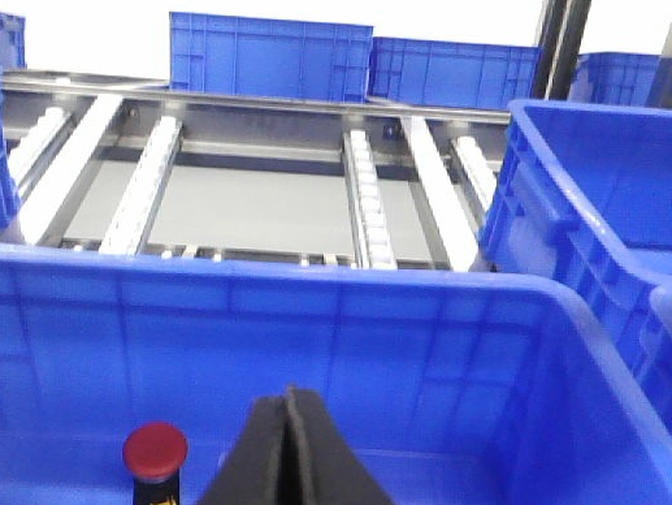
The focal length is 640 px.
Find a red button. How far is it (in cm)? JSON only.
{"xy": [155, 450], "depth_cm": 38.6}
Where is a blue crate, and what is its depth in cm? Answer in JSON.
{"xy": [221, 54], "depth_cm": 134.7}
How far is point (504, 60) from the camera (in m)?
1.673
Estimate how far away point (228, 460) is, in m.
0.089
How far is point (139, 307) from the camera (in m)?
0.406
